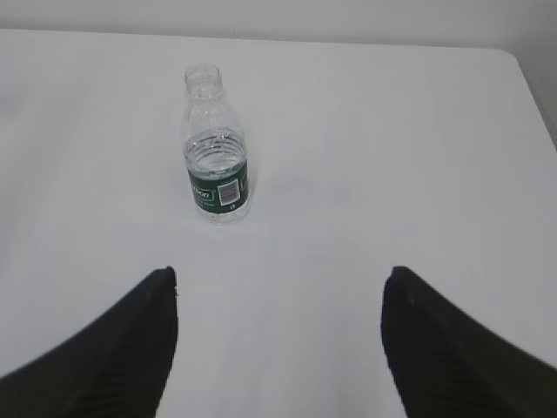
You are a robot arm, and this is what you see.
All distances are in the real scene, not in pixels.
Pixel (249, 256) and pixel (189, 324) sit about 88 millimeters from each other.
From the camera's viewpoint, the closer of pixel (164, 247) and pixel (436, 39) is pixel (164, 247).
In this image, the depth of pixel (520, 313) is roughly 391 millimeters.
The 3D distance between pixel (520, 313) and pixel (543, 222) comes to 120 millimeters.
The segment joining pixel (452, 219) and pixel (164, 247) has a length of 305 millimeters.
Between pixel (543, 222) and pixel (189, 324), the one that comes first in depth is pixel (189, 324).
The range from the camera to pixel (452, 219) is 461 millimeters.
